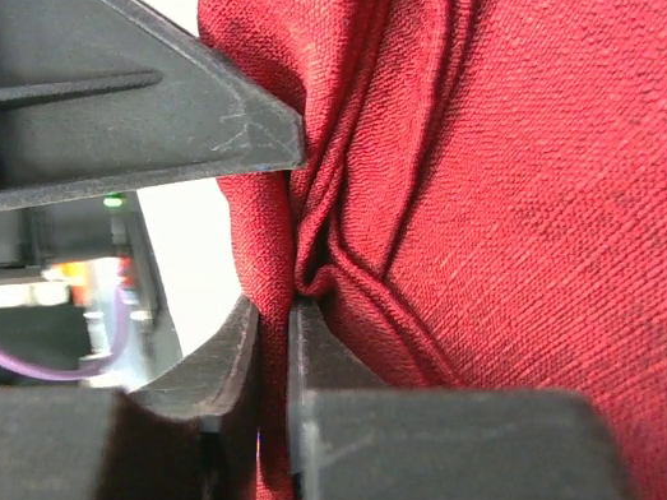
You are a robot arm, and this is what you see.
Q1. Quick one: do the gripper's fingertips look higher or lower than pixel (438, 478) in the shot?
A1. Higher.

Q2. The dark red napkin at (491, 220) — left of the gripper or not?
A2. Nope.

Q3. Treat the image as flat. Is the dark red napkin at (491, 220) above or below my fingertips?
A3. Above.

